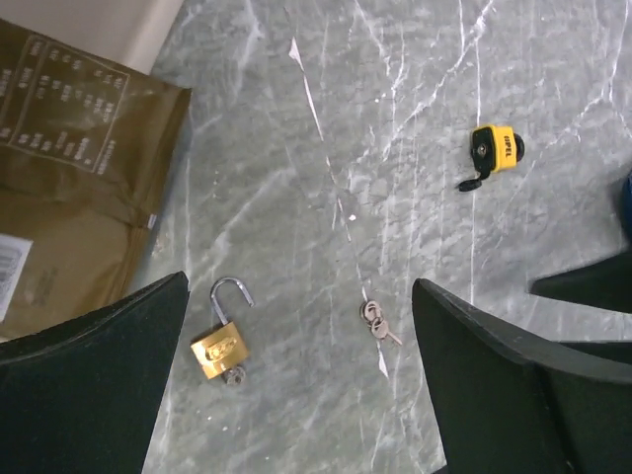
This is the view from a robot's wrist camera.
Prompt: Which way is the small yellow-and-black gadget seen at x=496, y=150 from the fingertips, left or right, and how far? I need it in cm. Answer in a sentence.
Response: The lateral offset of the small yellow-and-black gadget seen at x=496, y=150 from the gripper fingertips is 18.7 cm right.

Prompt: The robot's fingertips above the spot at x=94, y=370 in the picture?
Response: Yes.

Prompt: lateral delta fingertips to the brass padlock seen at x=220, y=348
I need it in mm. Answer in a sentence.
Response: The lateral offset of the brass padlock seen at x=220, y=348 from the gripper fingertips is 68 mm left.

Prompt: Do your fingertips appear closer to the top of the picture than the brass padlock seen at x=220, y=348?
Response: Yes.

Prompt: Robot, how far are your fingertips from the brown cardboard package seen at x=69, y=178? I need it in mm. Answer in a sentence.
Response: The brown cardboard package seen at x=69, y=178 sits 188 mm from the gripper's fingertips.

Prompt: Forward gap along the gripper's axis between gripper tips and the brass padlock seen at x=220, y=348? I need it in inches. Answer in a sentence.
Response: Counting only the direction the gripper points, the brass padlock seen at x=220, y=348 is ahead of the jaw tips by 1.7 in.

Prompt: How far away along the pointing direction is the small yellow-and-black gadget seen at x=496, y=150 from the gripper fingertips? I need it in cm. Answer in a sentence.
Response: Only counting the approach direction, the small yellow-and-black gadget seen at x=496, y=150 is forward of the fingertip plane by 23.9 cm.

